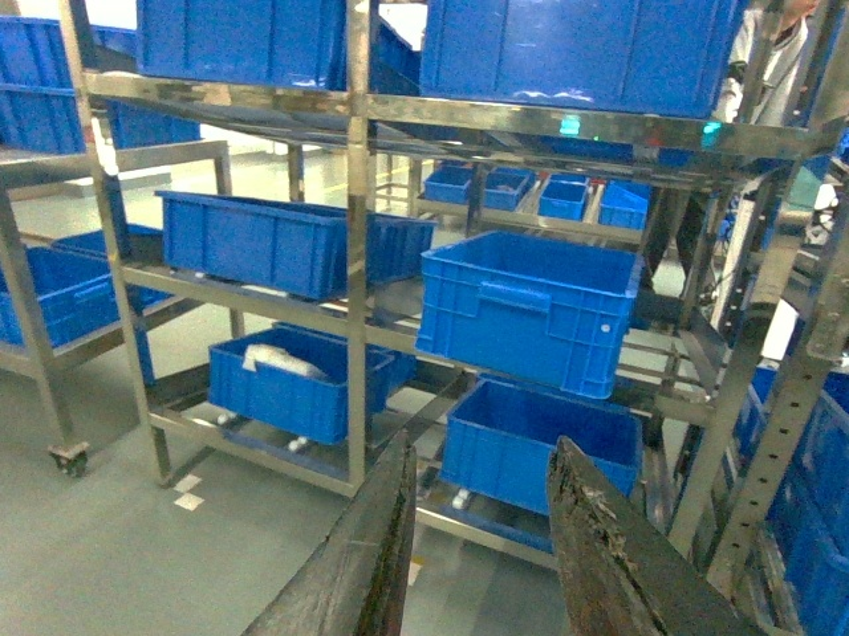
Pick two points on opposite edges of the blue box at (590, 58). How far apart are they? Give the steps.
True size ≈ 44.0 cm
Edge pixels: (423, 58), (727, 58)
Size in pixels = 727 − 423 = 304 px
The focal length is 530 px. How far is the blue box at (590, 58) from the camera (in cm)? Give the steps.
Depth = focal length × true size / size in pixels = 530 × 44.0 / 304 = 76.7 cm
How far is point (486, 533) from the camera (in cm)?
111.7
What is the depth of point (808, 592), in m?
0.85
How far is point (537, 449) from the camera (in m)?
1.12
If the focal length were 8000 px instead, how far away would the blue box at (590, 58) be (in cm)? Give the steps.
Depth = focal length × true size / size in pixels = 8000 × 44.0 / 304 = 1157.9 cm
